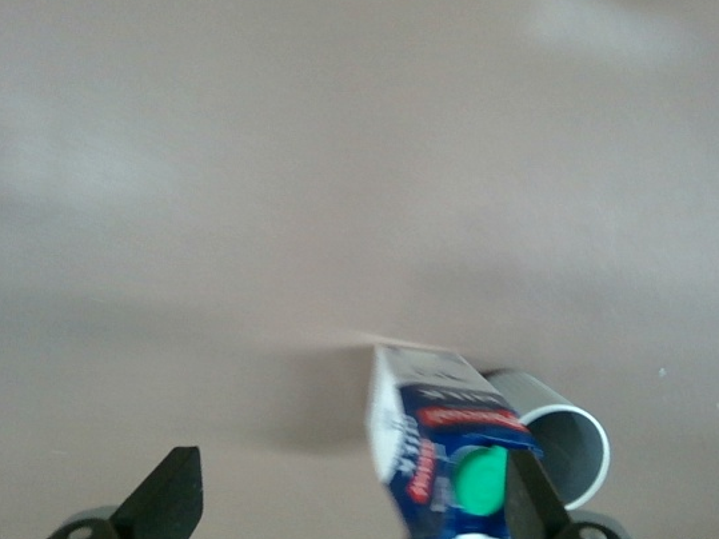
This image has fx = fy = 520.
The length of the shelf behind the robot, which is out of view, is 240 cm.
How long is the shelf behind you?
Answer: The shelf behind me is 240 cm long.
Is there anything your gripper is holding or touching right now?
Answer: Possibly touching a carton with a green cap
The spot at (x=562, y=427) or the milk at (x=446, y=479), farther from camera?
Answer: the spot at (x=562, y=427)
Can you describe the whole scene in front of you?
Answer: I see a plain, pale grey-beige surface with soft patches of reflected light. Near the bottom, between and behind my two dark gripper fingers, there is a blue and white carton with red labels and a green cap. Next to it is a grey, hollow cylinder with a pale rim, its open end facing me.
In this picture, how far from the camera is the spot at (x=311, y=363) in cm? Roughly is fine.
Answer: about 44 cm
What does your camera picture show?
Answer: It shows a blue and white carton with a green cap beside an open grey cylinder on a plain pale surface, with my dark gripper fingers at the bottom edge.
How far off is the spot at (x=103, y=126) from whoever took this picture in cm? Roughly is fine.
Answer: about 41 cm
